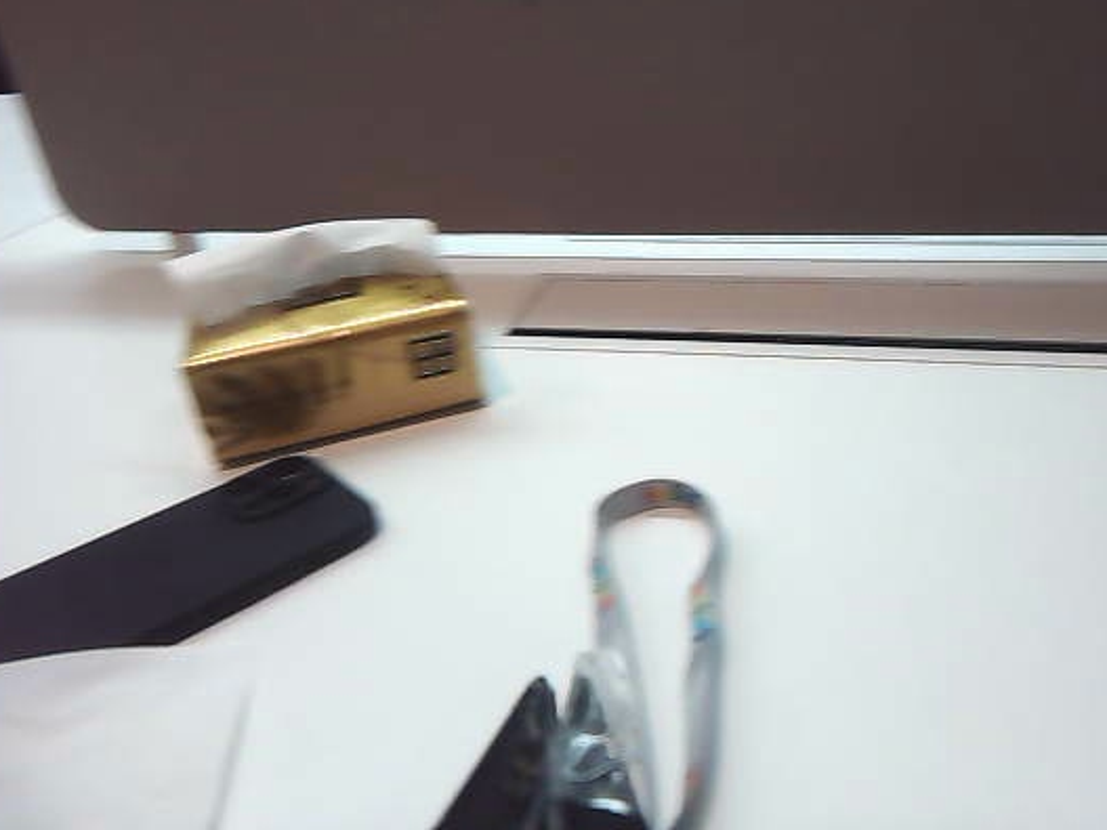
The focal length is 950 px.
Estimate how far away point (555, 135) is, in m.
0.655
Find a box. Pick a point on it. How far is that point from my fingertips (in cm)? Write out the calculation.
Where the fingertips would meet: pixel (565, 694), depth: about 9.6 cm
Box: pixel (356, 356), depth: about 46.9 cm
Ahead = object depth - fingertip depth = 46.9 - 9.6 = 37.3 cm
Right of the fingertips: about -13.8 cm
Down from the fingertips: about -2.1 cm
Straight-line distance = sqrt(ahead^2 + right^2 + down^2) = sqrt(37.3^2 + (-13.8)^2 + (-2.1)^2) = 39.8 cm
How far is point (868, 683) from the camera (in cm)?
31.8
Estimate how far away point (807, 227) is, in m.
0.651
